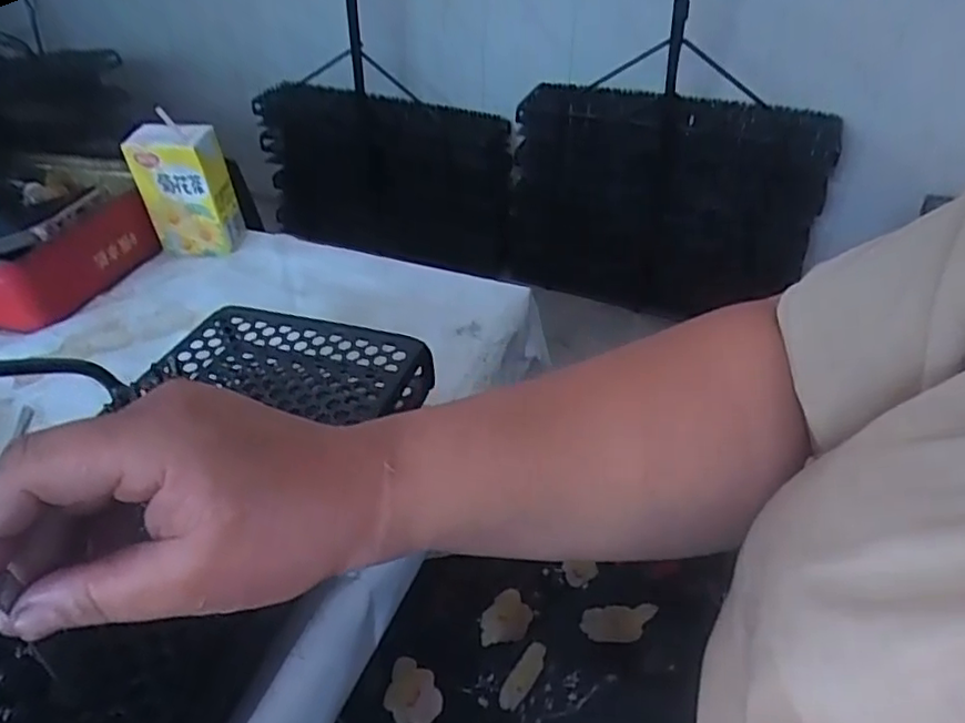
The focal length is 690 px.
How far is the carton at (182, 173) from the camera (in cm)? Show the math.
Edges: (156, 108), (211, 255)
True span ≈ 13.7 cm
Span in pixels = √((211 − 156)² + (255 − 108)²) = 157 px
Depth = focal length × true span / span in pixels = 690 × 13.7 / 157 = 60.2 cm
